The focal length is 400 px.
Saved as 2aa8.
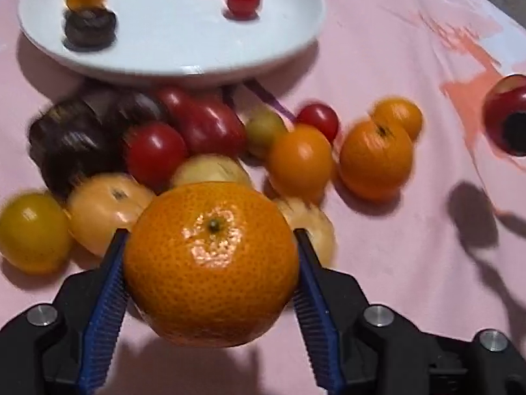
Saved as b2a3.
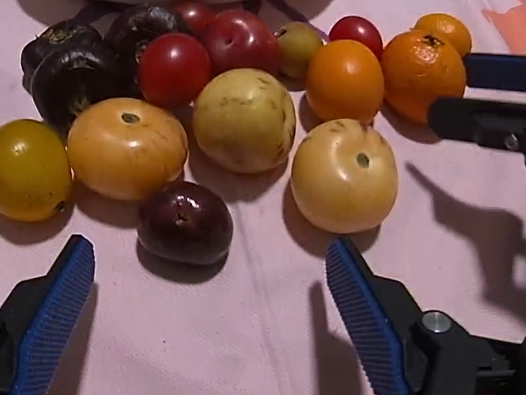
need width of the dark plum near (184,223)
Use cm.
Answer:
3.1
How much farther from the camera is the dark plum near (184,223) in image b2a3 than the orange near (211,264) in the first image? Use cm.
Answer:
3.3
